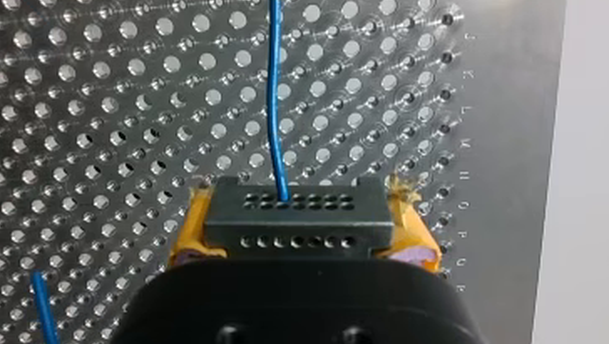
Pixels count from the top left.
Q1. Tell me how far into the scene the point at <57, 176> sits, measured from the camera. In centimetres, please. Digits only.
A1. 30.9

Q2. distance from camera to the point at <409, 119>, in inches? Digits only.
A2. 11.5

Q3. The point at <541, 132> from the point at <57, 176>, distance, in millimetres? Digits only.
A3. 291

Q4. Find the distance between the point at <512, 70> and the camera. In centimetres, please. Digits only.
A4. 28.0

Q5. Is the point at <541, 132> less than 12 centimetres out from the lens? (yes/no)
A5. No

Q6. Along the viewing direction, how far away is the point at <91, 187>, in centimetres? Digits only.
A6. 31.0

